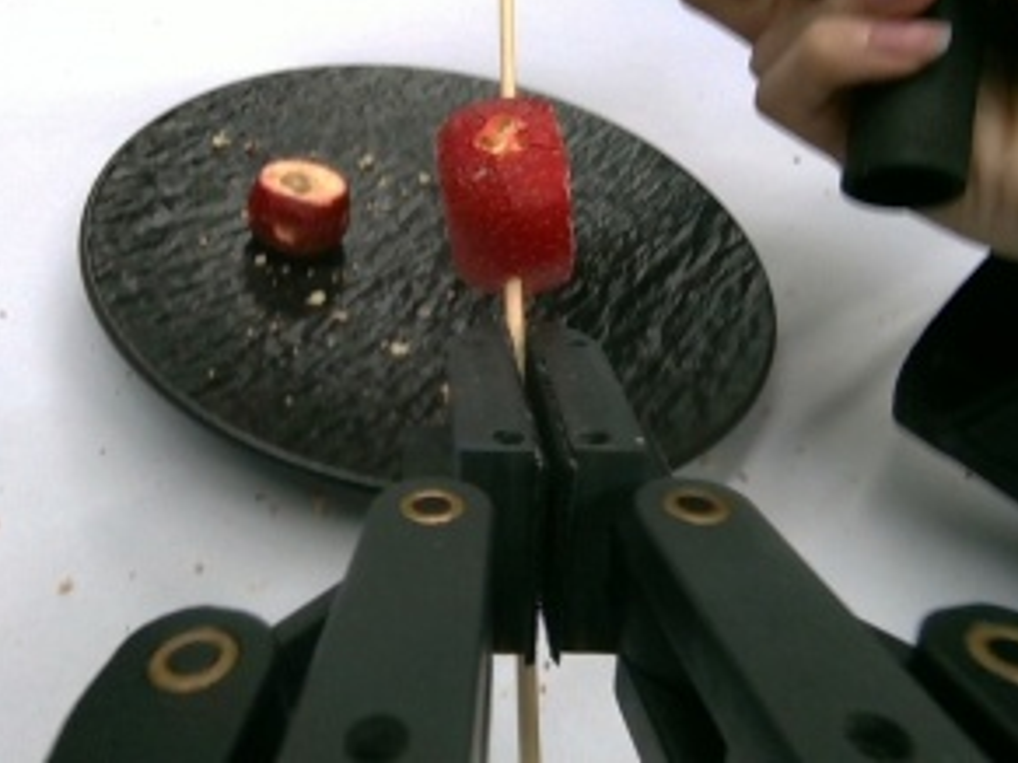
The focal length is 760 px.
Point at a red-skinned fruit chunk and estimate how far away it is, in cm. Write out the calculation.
Position in the image: (502, 145)
Endpoints: (498, 99), (511, 277)
Size in the image = √((511 − 498)² + (277 − 99)²) = 178 px
Real size ≈ 2.5 cm
Depth = focal length × real size / size in the image = 760 × 2.5 / 178 = 10.7 cm
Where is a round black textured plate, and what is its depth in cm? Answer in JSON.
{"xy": [292, 348], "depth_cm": 20.2}
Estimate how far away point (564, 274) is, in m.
0.115
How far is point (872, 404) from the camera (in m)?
0.241
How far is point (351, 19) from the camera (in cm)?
39.2
